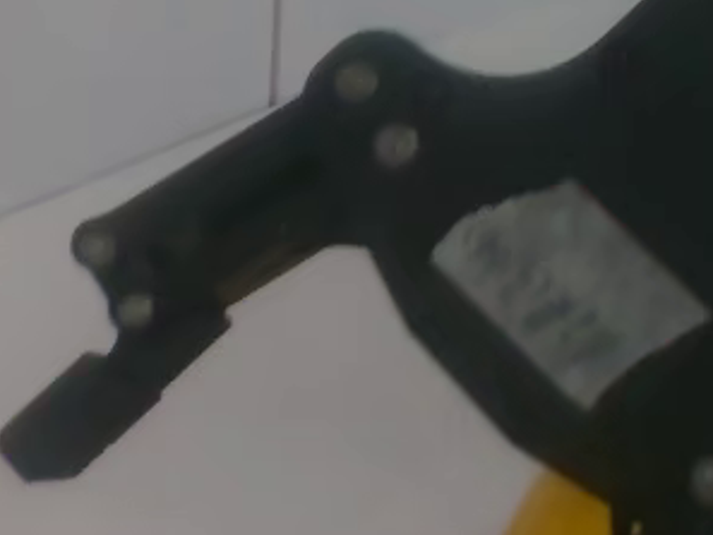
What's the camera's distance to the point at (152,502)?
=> 43.2 cm.
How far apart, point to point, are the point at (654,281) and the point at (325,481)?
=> 27.1 cm.
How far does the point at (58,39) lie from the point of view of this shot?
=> 55.2 cm.
